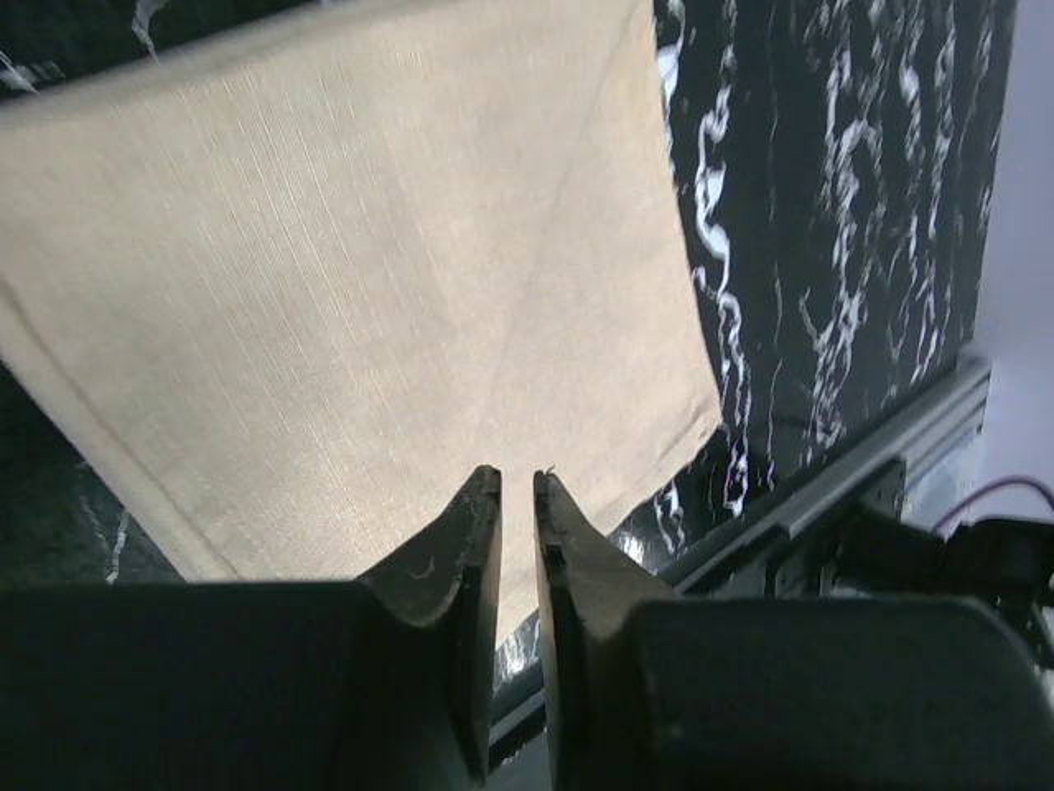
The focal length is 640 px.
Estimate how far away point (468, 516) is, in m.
0.109
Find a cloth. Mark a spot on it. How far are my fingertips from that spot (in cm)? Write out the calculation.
Where the fingertips would meet: pixel (521, 485), depth: about 14.9 cm
Cloth: pixel (338, 256), depth: about 20.6 cm
Ahead = object depth - fingertip depth = 20.6 - 14.9 = 5.7 cm
Right of the fingertips: about -6.0 cm
Down from the fingertips: about -6.6 cm
Straight-line distance = sqrt(ahead^2 + right^2 + down^2) = sqrt(5.7^2 + (-6.0)^2 + (-6.6)^2) = 10.6 cm
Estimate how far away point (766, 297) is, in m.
0.369
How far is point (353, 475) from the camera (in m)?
0.223
